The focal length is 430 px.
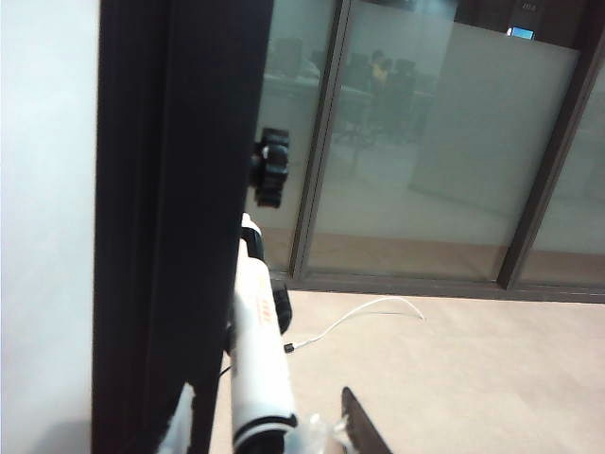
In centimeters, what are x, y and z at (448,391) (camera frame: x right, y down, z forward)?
(47.2, 55.5, 145.0)

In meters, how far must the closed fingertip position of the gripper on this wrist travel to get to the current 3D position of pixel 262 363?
0.013

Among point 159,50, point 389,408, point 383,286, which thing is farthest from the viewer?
point 383,286

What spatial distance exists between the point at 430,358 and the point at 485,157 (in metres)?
0.818

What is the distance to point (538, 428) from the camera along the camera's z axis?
4.537 ft

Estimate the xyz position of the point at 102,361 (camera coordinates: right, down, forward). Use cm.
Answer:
(-6.1, 4.0, 12.7)

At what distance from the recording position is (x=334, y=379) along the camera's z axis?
139.0 cm

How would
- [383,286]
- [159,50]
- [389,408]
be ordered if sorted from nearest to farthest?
1. [159,50]
2. [389,408]
3. [383,286]

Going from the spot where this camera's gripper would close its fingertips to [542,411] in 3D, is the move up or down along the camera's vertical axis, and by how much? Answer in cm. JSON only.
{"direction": "down", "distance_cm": 59.2}

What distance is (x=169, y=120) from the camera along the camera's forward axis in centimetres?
9.5

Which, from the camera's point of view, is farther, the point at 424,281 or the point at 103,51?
the point at 424,281

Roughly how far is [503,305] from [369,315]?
720 mm

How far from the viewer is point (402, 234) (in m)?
1.796

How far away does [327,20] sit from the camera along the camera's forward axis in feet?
4.637

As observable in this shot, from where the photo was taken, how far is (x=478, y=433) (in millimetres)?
1318

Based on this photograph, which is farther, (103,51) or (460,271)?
(460,271)

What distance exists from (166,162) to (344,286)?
1.748 m

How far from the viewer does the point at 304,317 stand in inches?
64.66

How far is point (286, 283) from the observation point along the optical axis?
1757mm

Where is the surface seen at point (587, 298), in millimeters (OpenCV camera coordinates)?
(1398, 364, 2158)

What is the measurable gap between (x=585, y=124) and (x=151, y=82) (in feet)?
6.734

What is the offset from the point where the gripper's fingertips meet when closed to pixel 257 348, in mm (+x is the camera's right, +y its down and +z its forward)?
(-4, -5, 16)

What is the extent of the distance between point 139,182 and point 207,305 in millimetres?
36

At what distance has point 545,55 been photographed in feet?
5.252

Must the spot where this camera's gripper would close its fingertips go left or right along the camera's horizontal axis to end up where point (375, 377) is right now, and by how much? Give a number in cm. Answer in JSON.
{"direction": "right", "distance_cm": 23.5}

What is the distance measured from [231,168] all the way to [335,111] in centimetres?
146.9

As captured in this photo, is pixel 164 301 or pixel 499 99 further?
pixel 499 99
